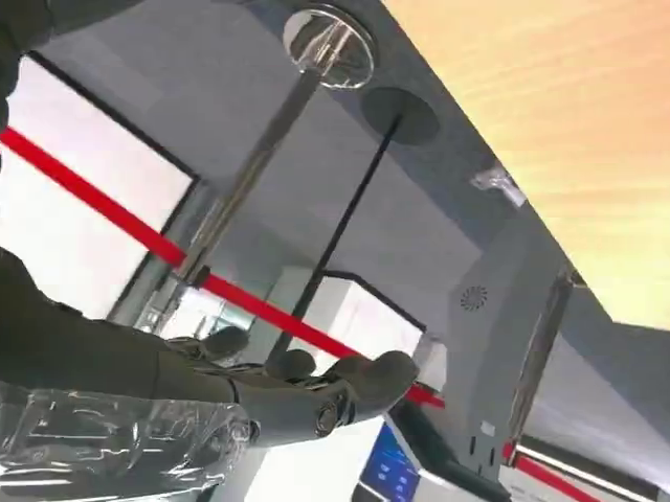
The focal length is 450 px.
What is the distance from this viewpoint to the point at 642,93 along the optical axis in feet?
0.883

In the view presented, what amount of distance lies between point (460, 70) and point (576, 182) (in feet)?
0.423

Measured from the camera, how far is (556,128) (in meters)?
0.315

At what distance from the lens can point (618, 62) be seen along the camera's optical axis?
25.8 centimetres

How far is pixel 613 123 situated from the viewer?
294mm

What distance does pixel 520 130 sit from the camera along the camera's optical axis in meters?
0.328

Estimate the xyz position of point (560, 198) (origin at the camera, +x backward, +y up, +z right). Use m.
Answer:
(-0.376, 0.042, 0.180)

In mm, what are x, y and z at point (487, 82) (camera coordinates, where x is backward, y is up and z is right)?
(-304, 111, 99)

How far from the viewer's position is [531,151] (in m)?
0.342

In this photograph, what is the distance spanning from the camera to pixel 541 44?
0.875 ft

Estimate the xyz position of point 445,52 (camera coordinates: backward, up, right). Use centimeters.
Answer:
(-29.6, 12.8, 7.0)

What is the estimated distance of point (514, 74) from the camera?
29.1cm

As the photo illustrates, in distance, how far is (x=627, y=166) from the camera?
0.320 metres
